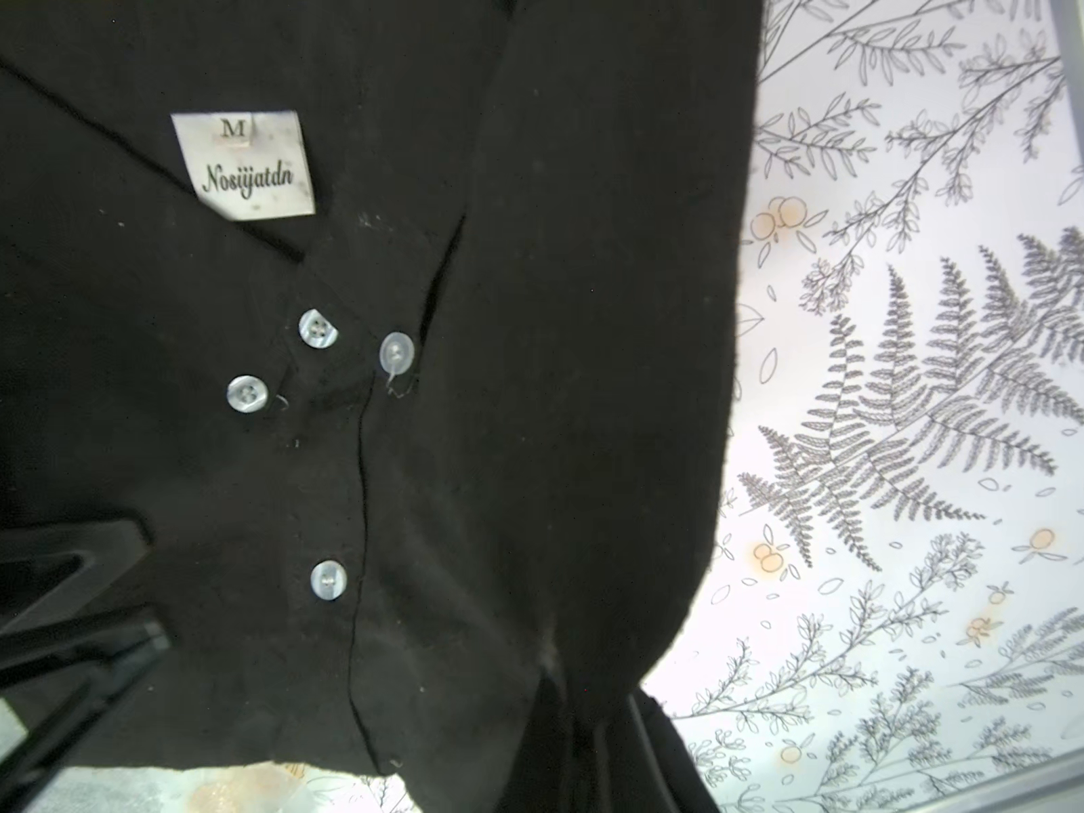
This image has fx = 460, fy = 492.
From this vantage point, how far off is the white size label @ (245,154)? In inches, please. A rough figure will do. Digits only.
5
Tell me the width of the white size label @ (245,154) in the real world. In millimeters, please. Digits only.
35
